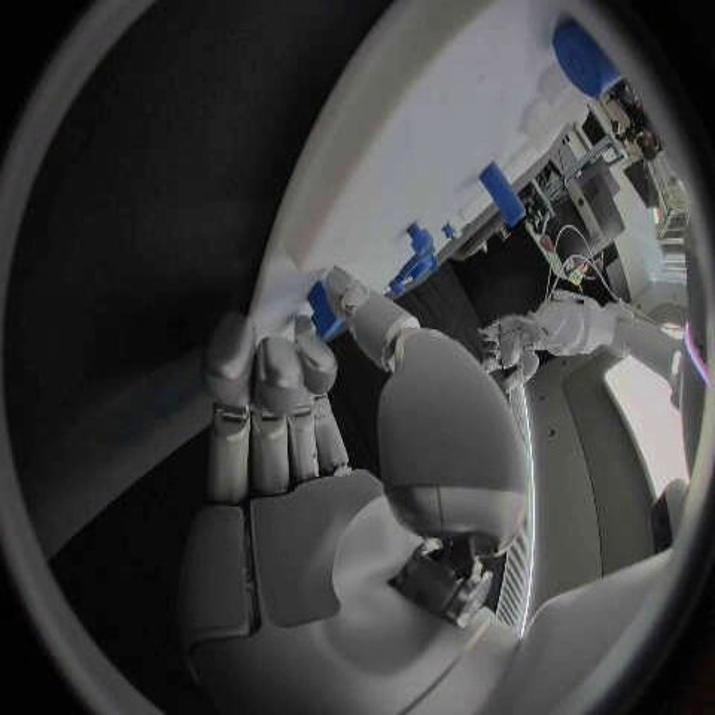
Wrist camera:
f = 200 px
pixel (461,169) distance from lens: 7.9 centimetres
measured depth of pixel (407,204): 8.2 centimetres
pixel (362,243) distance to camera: 8.8 centimetres
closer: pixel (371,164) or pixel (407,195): pixel (371,164)
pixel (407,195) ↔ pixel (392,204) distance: 0.9 centimetres
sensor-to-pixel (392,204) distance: 7.3 centimetres
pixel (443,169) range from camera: 6.9 centimetres
